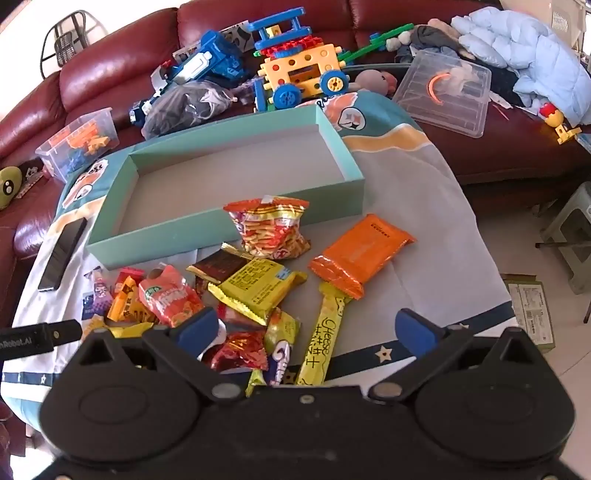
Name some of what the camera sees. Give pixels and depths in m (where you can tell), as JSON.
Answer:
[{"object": "orange packet", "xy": [364, 247], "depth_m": 0.290}, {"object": "noodle-snack bag", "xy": [272, 225], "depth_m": 0.275}, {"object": "black phone", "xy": [63, 255]}, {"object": "empty teal box", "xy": [225, 236], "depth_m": 0.333}, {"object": "clear lid", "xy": [447, 92]}, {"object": "yellow cheese stick", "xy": [321, 343], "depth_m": 0.230}]

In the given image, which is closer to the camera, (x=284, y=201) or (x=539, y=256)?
(x=284, y=201)

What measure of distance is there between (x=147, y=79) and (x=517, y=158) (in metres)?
1.40

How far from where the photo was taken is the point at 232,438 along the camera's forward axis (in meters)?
0.04

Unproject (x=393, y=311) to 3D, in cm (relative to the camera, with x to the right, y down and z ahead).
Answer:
(8.8, 6.7, 26.1)

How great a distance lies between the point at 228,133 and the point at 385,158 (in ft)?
0.92

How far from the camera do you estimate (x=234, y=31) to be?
723mm

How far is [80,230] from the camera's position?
1.280 feet

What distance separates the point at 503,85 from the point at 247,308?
1.10 meters

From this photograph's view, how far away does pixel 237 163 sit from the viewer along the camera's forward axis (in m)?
0.45

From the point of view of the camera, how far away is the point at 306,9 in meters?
0.78

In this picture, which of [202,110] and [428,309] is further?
[202,110]

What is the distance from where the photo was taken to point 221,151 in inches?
18.87

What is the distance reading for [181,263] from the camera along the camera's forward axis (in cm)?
32.7

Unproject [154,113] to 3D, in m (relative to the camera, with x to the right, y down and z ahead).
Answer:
(-0.433, -0.375, 0.633)

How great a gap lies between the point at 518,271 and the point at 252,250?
995mm

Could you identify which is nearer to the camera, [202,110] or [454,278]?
[454,278]

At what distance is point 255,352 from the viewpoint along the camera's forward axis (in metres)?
0.22
